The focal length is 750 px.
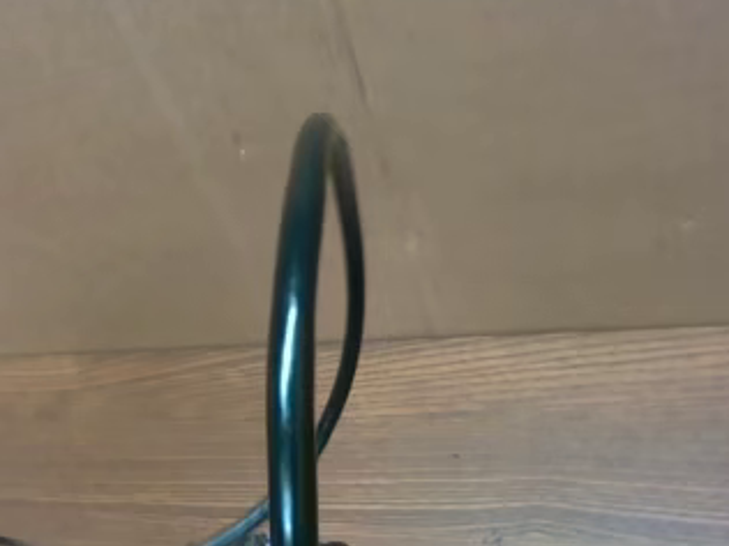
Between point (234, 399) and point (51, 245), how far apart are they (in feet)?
0.69

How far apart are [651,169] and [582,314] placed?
151 millimetres

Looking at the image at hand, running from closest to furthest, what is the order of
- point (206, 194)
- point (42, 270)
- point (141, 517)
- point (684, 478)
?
point (684, 478) < point (206, 194) < point (141, 517) < point (42, 270)

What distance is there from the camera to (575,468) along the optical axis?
546mm

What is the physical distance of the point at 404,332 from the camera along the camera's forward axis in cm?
66.2

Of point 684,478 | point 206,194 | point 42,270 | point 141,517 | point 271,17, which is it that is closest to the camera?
point 271,17

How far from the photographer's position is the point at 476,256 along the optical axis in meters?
0.58

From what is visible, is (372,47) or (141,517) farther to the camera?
(141,517)

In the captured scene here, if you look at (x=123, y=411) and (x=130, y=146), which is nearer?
(x=130, y=146)

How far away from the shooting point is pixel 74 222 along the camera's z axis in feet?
2.02

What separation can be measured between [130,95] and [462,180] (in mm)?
236

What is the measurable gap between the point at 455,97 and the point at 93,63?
0.24 meters

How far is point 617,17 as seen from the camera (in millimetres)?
428

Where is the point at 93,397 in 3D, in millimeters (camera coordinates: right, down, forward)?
(-268, 123, 718)

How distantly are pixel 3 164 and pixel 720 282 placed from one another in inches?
21.75

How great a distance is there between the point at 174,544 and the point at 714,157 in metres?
0.48

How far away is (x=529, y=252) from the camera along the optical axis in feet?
1.87

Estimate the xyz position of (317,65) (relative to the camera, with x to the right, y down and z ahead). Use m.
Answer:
(-0.030, -0.130, 0.474)

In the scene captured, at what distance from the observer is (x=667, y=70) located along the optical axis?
0.45 m

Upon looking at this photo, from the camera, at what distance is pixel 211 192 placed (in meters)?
0.57

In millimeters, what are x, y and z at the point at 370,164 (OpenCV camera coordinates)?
(3, -75, 527)

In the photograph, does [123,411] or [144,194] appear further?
[123,411]

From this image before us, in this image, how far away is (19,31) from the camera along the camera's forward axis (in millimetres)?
482
